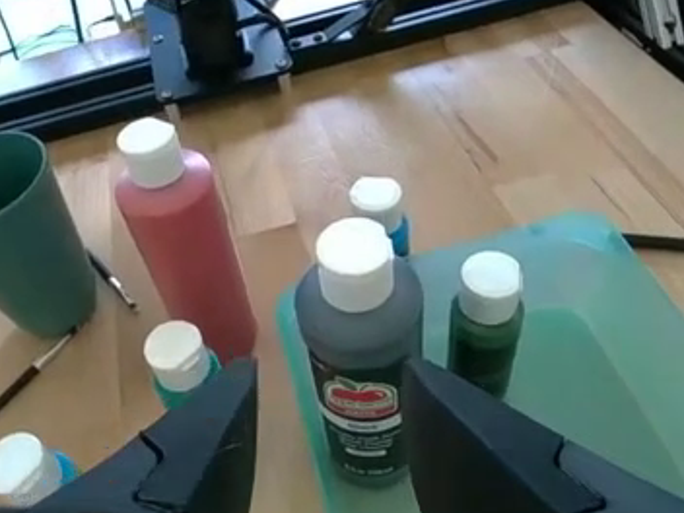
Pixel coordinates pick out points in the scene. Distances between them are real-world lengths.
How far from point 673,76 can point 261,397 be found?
42.4cm

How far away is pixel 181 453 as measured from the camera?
2.67 inches

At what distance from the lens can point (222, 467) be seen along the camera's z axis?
7.0 centimetres

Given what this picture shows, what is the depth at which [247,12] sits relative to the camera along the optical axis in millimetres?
570

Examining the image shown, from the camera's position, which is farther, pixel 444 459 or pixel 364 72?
pixel 364 72

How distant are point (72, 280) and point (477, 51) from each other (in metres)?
0.41

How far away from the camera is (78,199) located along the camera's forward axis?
0.51 m

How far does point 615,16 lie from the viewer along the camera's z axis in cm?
60.9

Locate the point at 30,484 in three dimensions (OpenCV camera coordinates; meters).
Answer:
(-0.129, 0.094, 0.242)

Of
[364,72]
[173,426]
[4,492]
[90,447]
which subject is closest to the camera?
[173,426]

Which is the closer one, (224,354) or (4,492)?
(4,492)

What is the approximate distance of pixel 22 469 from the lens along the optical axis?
0.24m

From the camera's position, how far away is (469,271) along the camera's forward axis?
0.29m

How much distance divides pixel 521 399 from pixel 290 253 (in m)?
0.18

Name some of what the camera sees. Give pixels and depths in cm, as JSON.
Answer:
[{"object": "green bottle", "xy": [486, 317], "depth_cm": 29.5}, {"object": "dark bottle", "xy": [360, 358], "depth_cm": 23.5}]

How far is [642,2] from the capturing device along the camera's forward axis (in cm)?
57.2

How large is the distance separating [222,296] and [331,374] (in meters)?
0.12

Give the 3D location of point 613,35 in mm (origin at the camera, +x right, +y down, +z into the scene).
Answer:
(236, -194, 589)
